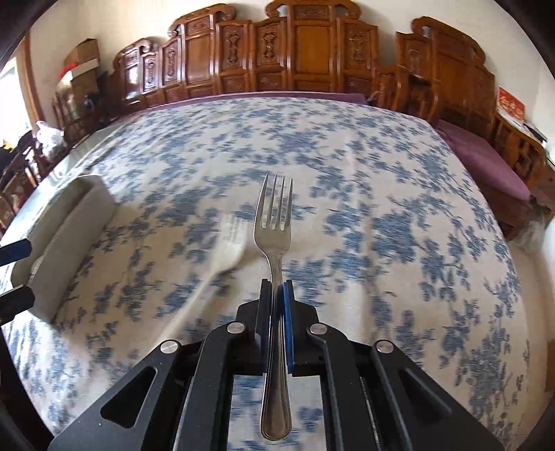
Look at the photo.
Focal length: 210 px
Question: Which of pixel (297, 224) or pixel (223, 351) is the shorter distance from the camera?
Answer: pixel (223, 351)

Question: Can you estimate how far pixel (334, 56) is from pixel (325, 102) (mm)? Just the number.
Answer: 710

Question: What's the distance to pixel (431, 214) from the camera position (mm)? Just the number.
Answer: 201

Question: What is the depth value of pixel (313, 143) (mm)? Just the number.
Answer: 308

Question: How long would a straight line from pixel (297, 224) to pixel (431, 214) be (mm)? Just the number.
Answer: 162

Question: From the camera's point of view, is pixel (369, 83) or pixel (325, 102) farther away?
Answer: pixel (369, 83)

